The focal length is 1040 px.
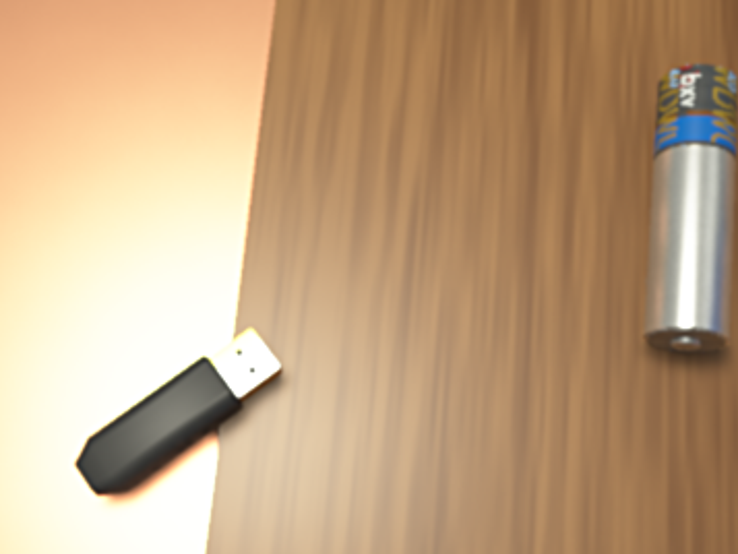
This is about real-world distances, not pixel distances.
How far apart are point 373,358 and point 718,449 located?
0.080 meters

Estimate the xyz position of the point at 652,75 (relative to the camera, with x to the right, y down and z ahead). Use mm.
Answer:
(71, -50, 268)

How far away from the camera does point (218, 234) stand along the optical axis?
25.9cm

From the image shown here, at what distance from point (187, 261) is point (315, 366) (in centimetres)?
4.3

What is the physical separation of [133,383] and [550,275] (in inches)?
4.04

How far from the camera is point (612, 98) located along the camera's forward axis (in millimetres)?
266

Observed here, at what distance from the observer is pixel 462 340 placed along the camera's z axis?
0.246 m

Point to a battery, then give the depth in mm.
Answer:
(691, 211), 235 mm

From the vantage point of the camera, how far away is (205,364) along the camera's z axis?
235mm

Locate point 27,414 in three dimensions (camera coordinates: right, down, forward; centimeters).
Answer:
(-8.1, 3.3, 24.5)

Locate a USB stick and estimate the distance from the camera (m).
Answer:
(174, 416), 0.231 m

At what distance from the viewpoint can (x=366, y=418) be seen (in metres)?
0.240

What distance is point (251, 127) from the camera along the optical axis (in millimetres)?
269

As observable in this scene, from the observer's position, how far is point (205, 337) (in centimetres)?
25.0

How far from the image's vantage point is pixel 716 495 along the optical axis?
0.231 m
